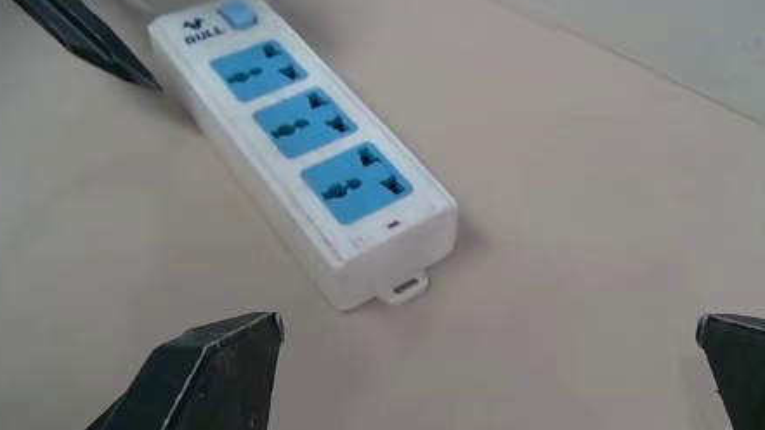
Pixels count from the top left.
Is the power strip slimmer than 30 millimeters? no
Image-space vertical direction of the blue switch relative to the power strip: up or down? up
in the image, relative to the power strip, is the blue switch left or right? left
